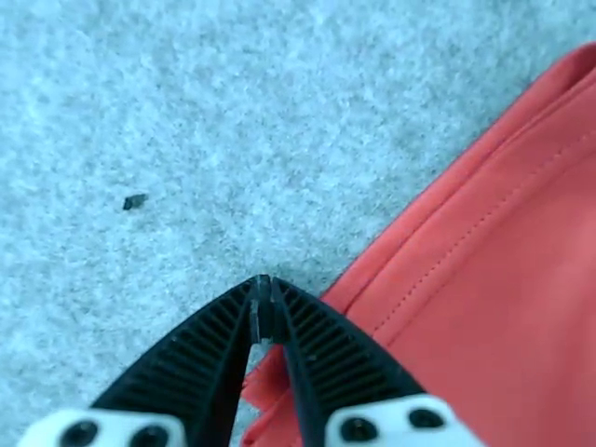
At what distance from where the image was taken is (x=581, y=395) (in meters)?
0.130

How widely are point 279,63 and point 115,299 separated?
8.3cm

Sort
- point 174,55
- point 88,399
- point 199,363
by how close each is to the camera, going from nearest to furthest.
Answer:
1. point 199,363
2. point 174,55
3. point 88,399

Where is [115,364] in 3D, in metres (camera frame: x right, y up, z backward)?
(-0.053, -0.045, -0.131)

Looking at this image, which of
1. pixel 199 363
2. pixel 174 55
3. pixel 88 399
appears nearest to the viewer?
pixel 199 363

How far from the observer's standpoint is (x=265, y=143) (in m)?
0.116

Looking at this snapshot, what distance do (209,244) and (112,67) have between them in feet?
0.176

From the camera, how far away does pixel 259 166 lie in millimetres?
118

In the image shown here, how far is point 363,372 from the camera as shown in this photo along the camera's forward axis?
88 mm

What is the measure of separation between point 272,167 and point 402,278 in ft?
0.155

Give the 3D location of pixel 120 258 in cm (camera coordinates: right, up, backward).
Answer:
(-4.8, -1.1, -12.3)

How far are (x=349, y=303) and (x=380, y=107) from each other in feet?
0.180

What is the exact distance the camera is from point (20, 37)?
10.9 centimetres

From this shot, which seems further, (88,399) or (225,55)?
(88,399)

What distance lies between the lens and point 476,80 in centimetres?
11.4

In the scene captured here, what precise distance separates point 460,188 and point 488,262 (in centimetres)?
2.3

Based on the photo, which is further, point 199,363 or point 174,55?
point 174,55

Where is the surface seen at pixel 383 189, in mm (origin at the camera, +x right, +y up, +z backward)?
(27, 8, -120)

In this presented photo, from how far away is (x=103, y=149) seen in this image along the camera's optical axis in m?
0.116

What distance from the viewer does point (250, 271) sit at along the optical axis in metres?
0.125

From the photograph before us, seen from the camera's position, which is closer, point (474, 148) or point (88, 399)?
point (474, 148)

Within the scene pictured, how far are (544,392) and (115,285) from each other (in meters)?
0.133

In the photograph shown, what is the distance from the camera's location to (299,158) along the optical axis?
0.117 metres
